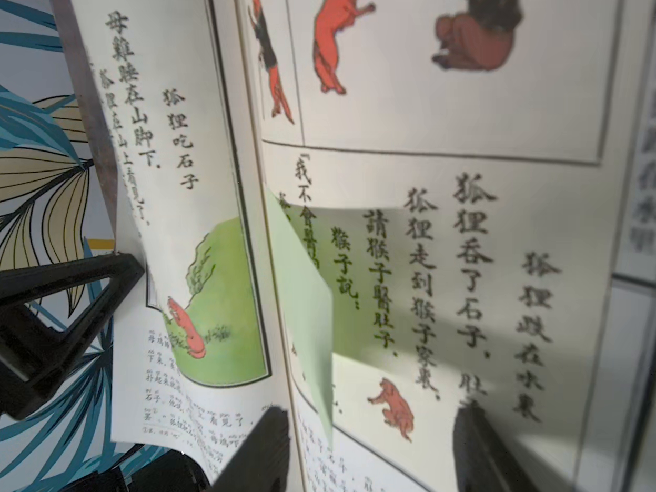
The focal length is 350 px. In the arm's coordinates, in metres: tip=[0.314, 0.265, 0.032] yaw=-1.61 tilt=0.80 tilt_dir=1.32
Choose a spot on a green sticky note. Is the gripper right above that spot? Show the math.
Green sticky note: at (299, 323)
Where the gripper would land: (411, 391)
Error right in the image ≈ -0.046 m
Error up in the image ≈ 0.004 m
Image right, in the arm's axes = (cos(yaw), sin(yaw)) = (cos(-1.61), sin(-1.61)) = (-0.039, -0.999)
Image up, in the arm's axes = (-sin(yaw), cos(yaw)) = (0.999, -0.039)
Move = error right × image right + error up × image up = -0.046 × (-0.039, -0.999) + 0.004 × (0.999, -0.039) = (0.006, 0.046) m
Target = tip + move = (0.314, 0.265) + (0.006, 0.046) = (0.320, 0.311) m
Length of the move = √(0.006² + 0.046²) = 0.046 m
Lined up (within 0.02 m)? 0.046 ≥ 0.02, so no
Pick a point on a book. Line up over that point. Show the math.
Book: at (404, 103)
Where the gripper would land: (411, 391)
Error right in the image ≈ -0.003 m
Error up in the image ≈ 0.076 m
Image right, in the arm's axes = (cos(yaw), sin(yaw)) = (cos(-1.61), sin(-1.61)) = (-0.039, -0.999)
Image up, in the arm's axes = (-sin(yaw), cos(yaw)) = (0.999, -0.039)
Move = error right × image right + error up × image up = -0.003 × (-0.039, -0.999) + 0.076 × (0.999, -0.039) = (0.076, 0.000) m
Target = tip + move = (0.314, 0.265) + (0.076, 0.000) = (0.390, 0.265) m
Length of the move = √(0.076² + 0.000²) = 0.076 m
Lined up already (within 0.02 m)? 0.076 ≥ 0.02, so no
